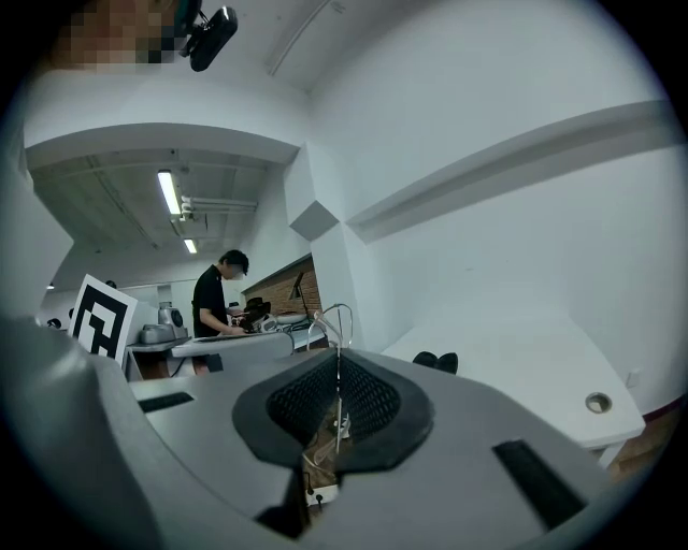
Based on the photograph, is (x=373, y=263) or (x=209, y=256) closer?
(x=373, y=263)

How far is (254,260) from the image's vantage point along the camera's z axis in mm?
3035

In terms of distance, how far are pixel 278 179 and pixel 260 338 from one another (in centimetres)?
232.3

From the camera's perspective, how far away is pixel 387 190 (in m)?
0.760

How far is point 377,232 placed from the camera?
1027 millimetres

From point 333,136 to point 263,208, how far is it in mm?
1862

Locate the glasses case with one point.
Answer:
(438, 361)

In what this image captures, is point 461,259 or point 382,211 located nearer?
point 461,259

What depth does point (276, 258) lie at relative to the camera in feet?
6.857

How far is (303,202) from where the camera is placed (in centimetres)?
102.2

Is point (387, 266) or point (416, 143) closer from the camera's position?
point (416, 143)

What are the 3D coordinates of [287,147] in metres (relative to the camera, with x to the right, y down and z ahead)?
(-0.416, -0.918, 0.999)

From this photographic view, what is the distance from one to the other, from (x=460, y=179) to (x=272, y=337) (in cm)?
93.6

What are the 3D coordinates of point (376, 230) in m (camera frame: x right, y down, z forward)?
(0.215, -0.268, 1.029)

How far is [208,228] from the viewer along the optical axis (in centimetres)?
341.1

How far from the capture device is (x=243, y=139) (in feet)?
2.652

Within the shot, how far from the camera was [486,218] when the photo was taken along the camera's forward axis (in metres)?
0.570

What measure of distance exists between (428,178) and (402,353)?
784mm
